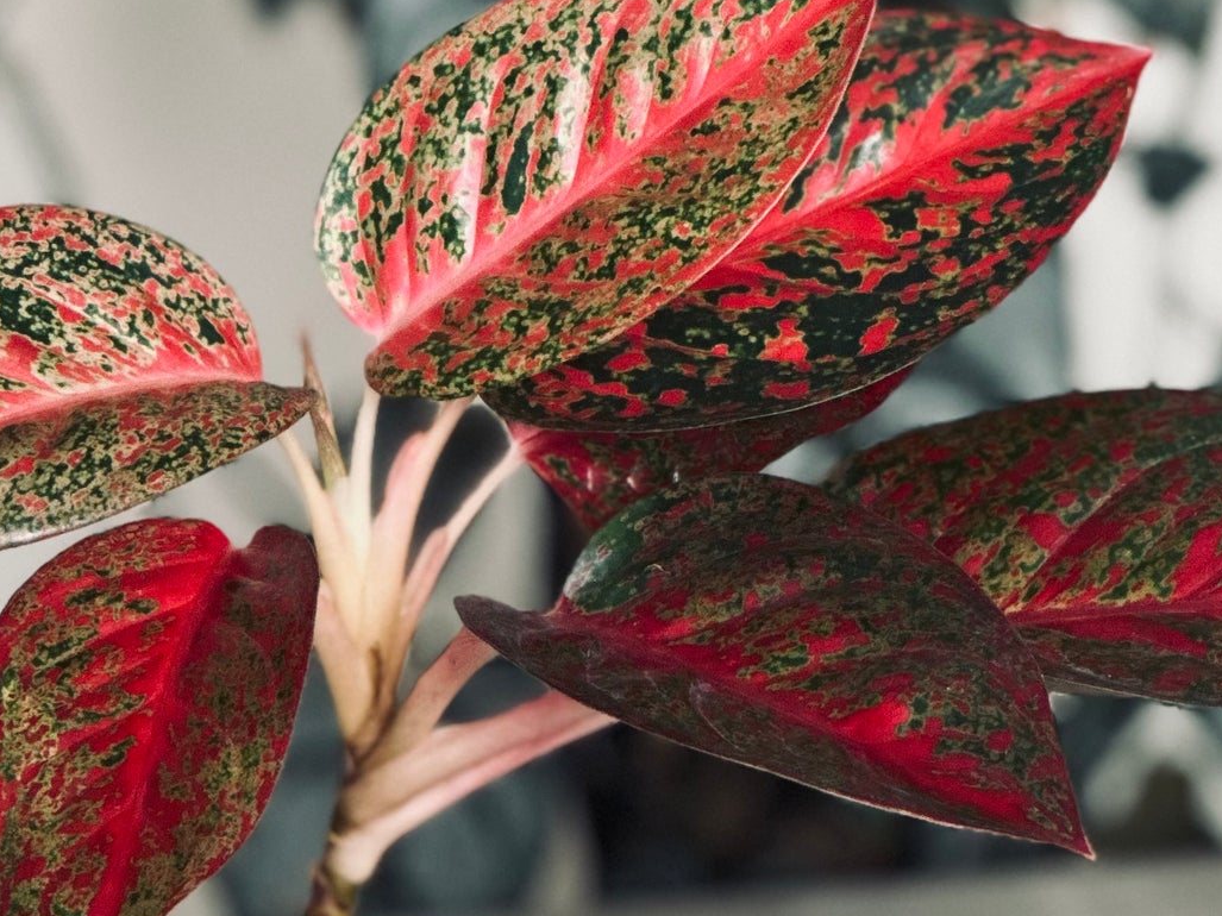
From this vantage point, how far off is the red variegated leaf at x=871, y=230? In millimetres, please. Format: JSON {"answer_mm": 661}
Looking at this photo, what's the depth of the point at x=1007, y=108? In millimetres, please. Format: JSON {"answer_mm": 666}
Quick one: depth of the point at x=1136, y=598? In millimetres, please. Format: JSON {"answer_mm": 687}
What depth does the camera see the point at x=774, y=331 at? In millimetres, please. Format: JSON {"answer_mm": 653}
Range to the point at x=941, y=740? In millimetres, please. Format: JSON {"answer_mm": 605}
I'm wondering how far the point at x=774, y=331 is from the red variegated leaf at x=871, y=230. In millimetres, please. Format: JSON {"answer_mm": 25}
